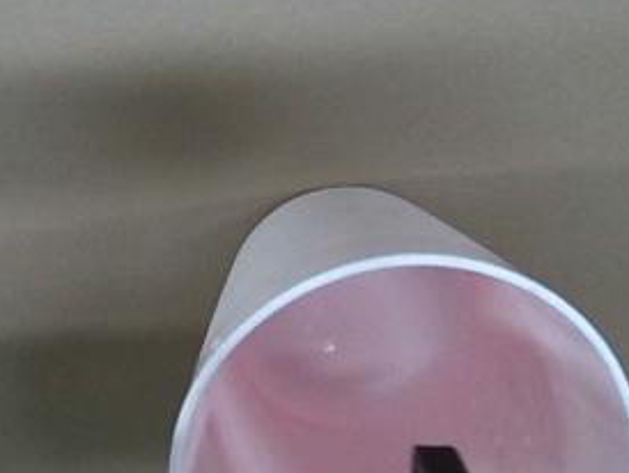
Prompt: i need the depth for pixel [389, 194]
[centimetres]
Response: 22 cm

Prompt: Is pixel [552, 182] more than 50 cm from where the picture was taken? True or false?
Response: false

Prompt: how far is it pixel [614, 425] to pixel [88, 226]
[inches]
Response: 5 in

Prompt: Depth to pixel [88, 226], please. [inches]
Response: 8 in

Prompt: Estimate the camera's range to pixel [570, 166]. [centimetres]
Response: 22 cm

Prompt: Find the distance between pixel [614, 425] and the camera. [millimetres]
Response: 159 mm

